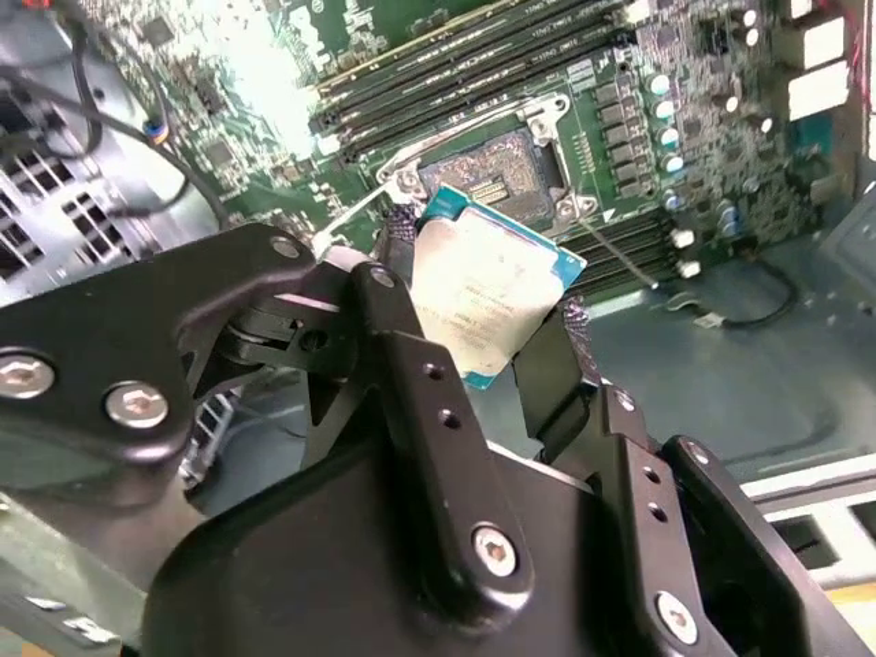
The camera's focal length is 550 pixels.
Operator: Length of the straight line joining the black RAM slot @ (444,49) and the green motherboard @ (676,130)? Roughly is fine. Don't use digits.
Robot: twelve centimetres
